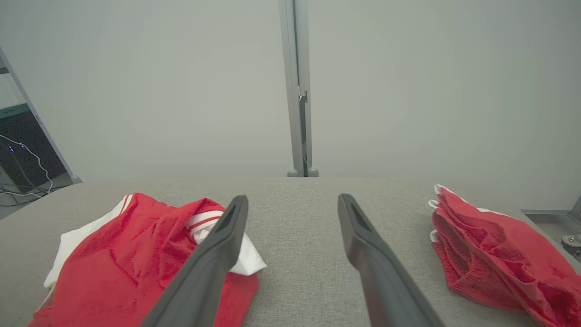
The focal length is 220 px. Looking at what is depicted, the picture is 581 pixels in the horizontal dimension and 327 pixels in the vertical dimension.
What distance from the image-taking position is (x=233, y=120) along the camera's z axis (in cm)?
74.4

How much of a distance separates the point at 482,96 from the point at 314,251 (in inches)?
26.87

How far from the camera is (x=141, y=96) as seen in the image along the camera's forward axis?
2.430ft

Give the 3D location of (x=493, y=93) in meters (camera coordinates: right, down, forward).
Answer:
(0.567, -0.245, 0.599)

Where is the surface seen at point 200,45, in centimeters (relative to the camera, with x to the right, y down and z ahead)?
(-25.8, -39.6, 64.2)

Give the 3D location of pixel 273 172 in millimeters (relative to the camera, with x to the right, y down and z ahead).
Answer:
(-57, -33, 819)

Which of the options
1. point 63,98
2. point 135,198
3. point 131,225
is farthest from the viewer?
point 63,98

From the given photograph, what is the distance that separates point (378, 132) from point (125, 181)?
72.8 cm

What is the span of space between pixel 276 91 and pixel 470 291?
0.641m

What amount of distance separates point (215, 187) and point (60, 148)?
903mm

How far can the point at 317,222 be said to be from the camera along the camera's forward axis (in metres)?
0.346

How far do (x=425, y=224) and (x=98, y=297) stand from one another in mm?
402

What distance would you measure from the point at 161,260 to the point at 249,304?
3.69 inches

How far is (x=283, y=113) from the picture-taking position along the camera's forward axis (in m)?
0.713

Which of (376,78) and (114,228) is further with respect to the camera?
(376,78)

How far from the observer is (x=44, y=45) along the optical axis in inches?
26.72

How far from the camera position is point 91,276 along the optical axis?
222 millimetres

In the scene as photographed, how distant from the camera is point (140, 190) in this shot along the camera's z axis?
49.6 cm

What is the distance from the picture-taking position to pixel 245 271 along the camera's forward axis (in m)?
0.208

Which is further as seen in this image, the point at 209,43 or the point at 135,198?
the point at 209,43

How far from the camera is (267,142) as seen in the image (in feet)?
2.527

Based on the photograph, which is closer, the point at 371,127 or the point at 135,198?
the point at 135,198

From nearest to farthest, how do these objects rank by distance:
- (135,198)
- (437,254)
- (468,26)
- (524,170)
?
(437,254)
(135,198)
(468,26)
(524,170)
